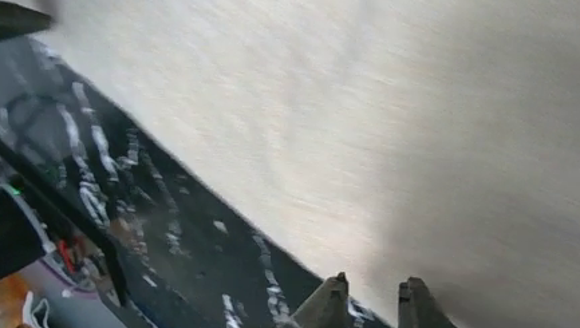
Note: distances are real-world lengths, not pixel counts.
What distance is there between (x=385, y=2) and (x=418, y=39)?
0.039ft

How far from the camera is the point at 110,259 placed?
429 millimetres

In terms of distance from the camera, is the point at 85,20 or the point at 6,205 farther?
the point at 6,205

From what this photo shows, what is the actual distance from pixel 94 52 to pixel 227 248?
3.99 inches

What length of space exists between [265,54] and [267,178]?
0.05m

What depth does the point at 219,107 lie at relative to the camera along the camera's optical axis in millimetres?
216

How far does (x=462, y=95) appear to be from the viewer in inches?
5.18

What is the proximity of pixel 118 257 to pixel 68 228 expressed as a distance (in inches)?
2.13

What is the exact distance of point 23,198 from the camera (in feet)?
1.54

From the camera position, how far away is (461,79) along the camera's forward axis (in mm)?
130

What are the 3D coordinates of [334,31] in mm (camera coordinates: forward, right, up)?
(155, 12, 34)

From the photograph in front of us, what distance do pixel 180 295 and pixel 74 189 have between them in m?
0.11

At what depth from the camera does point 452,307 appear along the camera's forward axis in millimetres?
168

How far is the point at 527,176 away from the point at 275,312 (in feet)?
0.55

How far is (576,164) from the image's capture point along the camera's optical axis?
4.54 inches

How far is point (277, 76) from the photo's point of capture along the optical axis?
0.596 feet

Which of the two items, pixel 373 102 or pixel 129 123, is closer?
pixel 373 102

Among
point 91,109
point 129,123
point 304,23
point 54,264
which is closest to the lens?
point 304,23

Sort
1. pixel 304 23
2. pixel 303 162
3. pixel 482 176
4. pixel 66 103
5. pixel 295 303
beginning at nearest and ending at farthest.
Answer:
pixel 482 176 → pixel 304 23 → pixel 303 162 → pixel 295 303 → pixel 66 103

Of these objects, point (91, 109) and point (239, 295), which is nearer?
point (239, 295)

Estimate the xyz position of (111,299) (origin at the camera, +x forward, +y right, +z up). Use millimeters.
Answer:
(471, -135, -105)

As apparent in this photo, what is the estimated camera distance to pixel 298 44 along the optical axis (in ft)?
0.55

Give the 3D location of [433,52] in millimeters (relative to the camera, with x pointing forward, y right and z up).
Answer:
(133, 33, 26)
